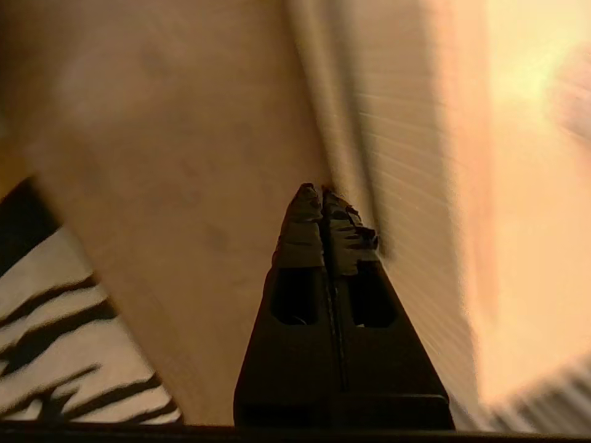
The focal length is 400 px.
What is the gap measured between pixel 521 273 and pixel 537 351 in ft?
0.349

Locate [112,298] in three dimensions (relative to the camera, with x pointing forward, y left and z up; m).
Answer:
(0.707, 0.331, -0.139)

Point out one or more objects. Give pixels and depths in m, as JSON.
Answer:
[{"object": "cabinet", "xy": [410, 258], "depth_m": 0.452}]

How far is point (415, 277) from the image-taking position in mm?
457

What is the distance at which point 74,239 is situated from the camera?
654 millimetres

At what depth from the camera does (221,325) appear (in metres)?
0.793

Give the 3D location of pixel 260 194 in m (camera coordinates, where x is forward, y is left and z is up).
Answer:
(0.726, 0.065, 0.049)

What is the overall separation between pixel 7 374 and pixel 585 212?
88.2 cm

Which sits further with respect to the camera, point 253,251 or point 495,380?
point 253,251

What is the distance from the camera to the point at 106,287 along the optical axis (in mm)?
698

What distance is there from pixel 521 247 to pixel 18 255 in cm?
71.1

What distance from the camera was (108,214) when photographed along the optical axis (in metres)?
0.659

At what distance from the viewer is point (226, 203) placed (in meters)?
0.713

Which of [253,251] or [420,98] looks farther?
[253,251]

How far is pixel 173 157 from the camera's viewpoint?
660 mm

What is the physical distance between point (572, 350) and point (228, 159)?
544 millimetres

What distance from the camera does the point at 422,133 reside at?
337 mm

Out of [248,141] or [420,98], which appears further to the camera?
[248,141]
